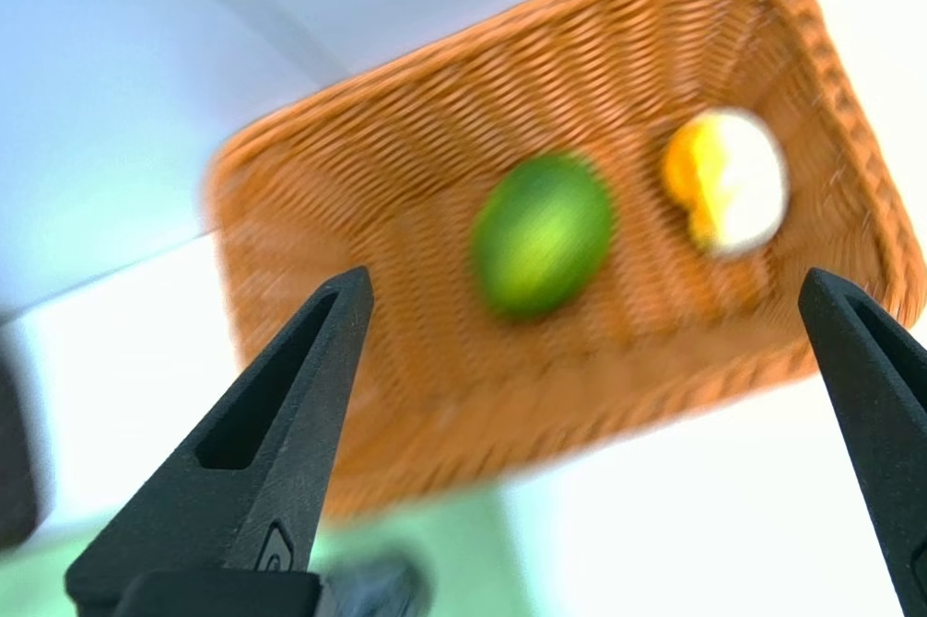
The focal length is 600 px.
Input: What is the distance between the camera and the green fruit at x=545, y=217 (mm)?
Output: 272
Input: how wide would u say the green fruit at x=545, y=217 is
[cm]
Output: 6.2
